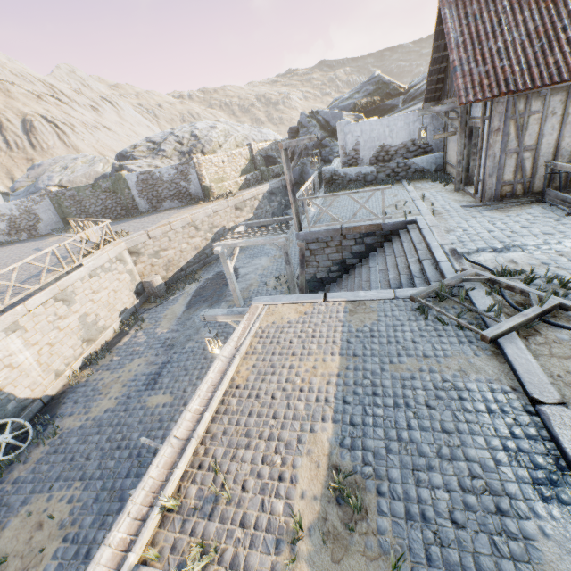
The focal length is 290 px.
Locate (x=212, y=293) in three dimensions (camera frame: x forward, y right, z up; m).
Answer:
(14.98, -3.82, -0.44)

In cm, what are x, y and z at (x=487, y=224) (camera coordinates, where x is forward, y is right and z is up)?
(770, 545, 165)

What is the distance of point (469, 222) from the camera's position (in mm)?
8047

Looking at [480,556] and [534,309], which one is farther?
[534,309]

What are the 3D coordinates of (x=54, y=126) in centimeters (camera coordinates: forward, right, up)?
(4616, -3729, 2575)

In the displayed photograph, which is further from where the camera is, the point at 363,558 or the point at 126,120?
the point at 126,120

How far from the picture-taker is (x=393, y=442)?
315cm

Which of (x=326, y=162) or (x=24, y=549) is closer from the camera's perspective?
(x=24, y=549)

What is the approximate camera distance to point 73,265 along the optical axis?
39.4 ft

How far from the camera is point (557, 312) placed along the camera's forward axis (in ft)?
14.2

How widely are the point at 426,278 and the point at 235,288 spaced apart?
27.3 feet

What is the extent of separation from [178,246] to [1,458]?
12.0 m

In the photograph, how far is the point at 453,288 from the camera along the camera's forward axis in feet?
16.9

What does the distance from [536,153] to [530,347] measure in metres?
7.30

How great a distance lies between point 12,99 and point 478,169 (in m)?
70.2

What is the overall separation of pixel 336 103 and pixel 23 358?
29.4m

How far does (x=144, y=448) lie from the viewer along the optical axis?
24.8 ft

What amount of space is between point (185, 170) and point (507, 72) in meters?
19.4

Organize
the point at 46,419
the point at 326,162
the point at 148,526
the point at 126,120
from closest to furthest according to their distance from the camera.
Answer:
the point at 148,526
the point at 46,419
the point at 326,162
the point at 126,120

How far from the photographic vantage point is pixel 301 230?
10375 millimetres

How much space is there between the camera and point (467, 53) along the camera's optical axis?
8180 mm

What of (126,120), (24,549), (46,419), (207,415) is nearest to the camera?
(207,415)

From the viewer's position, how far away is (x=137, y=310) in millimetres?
15008
